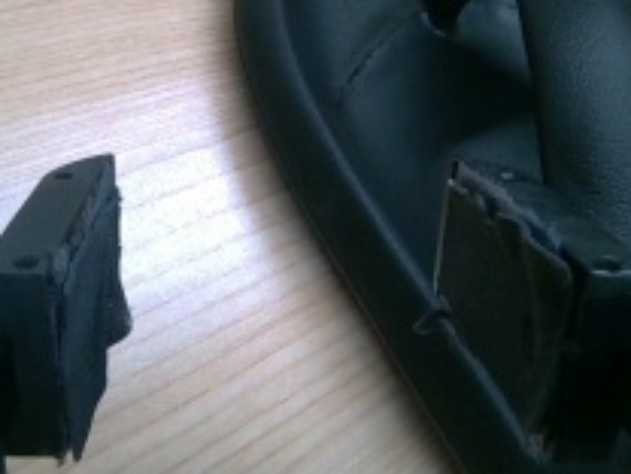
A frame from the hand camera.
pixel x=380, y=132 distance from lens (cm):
17.9
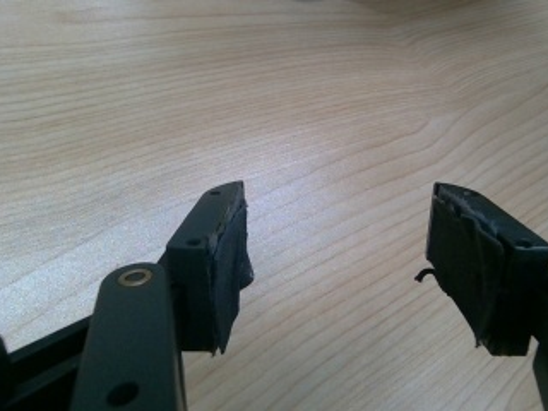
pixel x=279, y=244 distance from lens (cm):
14.6
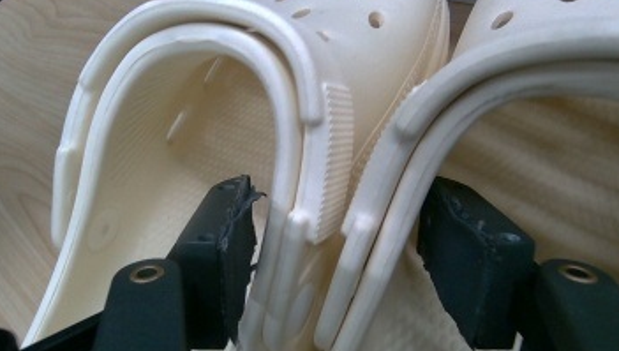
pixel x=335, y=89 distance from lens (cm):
8.5
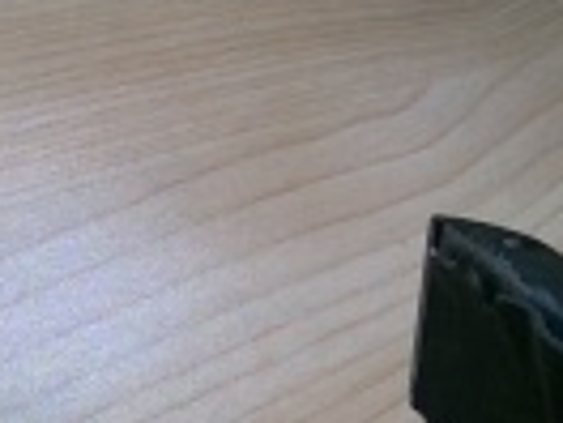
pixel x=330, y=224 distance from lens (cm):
18.8
